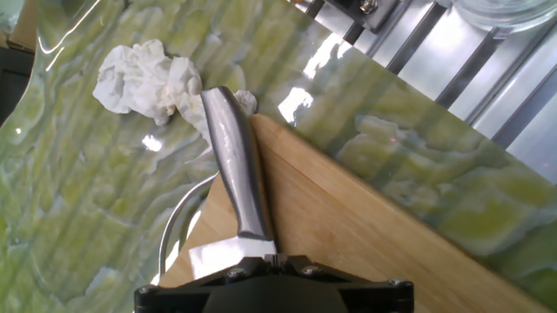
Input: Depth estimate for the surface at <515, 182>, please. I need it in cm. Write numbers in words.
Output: Twenty-two centimetres.
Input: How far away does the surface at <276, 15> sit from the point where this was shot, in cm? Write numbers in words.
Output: Thirty-one centimetres.
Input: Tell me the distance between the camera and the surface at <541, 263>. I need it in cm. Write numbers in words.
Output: Twenty-one centimetres.
